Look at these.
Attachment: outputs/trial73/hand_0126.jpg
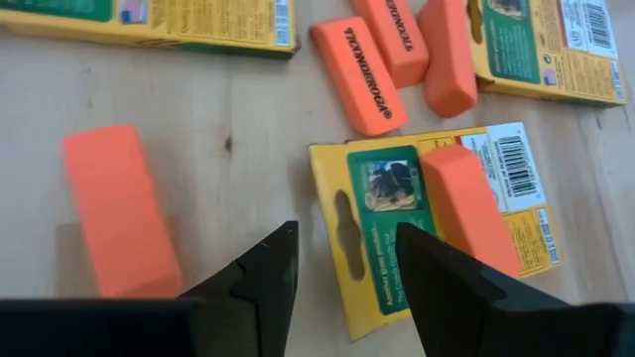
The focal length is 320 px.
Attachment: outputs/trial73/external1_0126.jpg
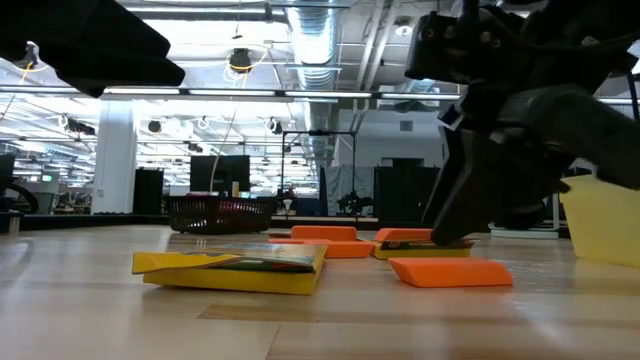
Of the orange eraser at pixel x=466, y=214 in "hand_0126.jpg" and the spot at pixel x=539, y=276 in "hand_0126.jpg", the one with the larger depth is the spot at pixel x=539, y=276 in "hand_0126.jpg".
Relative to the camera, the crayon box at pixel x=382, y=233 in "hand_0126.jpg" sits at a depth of 12.4 centimeters.
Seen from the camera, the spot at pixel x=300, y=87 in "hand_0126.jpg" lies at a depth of 13.8 centimeters.
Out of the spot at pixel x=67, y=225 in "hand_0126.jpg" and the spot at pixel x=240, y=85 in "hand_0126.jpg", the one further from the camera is the spot at pixel x=240, y=85 in "hand_0126.jpg".
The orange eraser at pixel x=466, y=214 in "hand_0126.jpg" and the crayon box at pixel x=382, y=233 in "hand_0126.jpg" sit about 3.3 centimeters from each other.
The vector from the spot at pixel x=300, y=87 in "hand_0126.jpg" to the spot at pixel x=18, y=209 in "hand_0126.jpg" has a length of 10.6 centimeters.
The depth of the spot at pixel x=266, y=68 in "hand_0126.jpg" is 13.5 centimeters.
